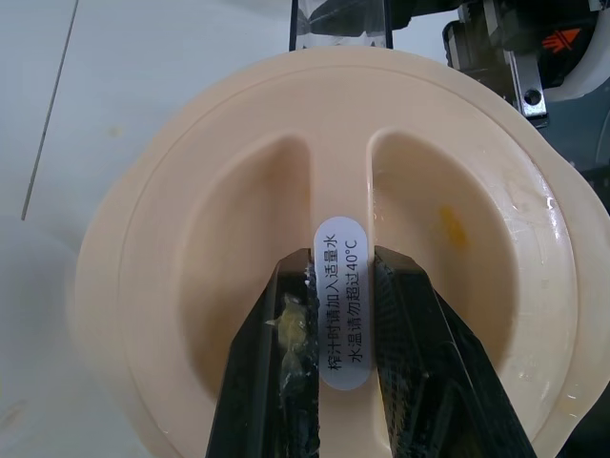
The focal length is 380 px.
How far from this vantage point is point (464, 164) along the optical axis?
10.0cm

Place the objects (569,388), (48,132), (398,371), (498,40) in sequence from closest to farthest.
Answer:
(398,371) < (569,388) < (498,40) < (48,132)

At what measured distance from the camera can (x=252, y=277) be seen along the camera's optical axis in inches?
4.43

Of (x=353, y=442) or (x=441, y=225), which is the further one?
(x=441, y=225)

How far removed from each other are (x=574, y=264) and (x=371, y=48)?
0.080 metres

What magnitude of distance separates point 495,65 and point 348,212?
0.323 ft

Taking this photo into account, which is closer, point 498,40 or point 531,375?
point 531,375

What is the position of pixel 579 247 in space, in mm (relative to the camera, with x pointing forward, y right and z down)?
(95, 70, 5)

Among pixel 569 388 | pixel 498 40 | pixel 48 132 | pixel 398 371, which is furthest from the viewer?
pixel 48 132

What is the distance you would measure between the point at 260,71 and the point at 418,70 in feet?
0.147

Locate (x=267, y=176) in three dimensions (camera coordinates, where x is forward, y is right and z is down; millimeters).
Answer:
(111, -11, -16)

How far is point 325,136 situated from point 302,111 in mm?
10

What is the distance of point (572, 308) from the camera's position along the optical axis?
93 millimetres

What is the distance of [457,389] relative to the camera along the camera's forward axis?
59 mm

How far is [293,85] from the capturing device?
10.5cm

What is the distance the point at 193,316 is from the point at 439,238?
2.91 inches

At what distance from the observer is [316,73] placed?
106 mm

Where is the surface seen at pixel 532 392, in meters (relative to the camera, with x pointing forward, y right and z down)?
(0.089, 0.055, 0.039)

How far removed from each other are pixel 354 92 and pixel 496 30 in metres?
0.077

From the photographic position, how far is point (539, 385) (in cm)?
9.0

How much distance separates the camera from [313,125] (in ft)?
0.335

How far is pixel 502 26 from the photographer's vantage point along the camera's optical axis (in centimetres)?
13.6
